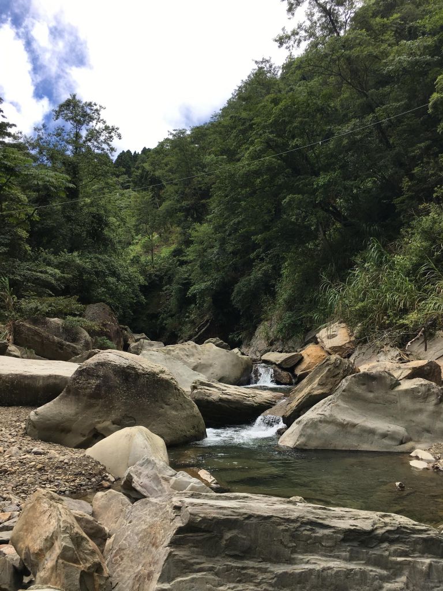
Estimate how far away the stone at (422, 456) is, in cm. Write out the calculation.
Opposite edges: (412, 451), (435, 460)
Real size: about 35.3 cm
Size in the image = sqrt((435 - 412)^2 + (460 - 451)^2) = 25 px
Focal length: about 450 px
Depth = focal length * real size / size in the image = 450 * 35.3 / 25 = 635.4 cm
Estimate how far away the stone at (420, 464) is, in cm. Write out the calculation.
Opposite edges: (409, 462), (428, 467)
Real size: about 27.1 cm
Size in the image = sqrt((428 - 409)^2 + (467 - 462)^2) = 20 px
Depth = focal length * real size / size in the image = 450 * 27.1 / 20 = 609.8 cm
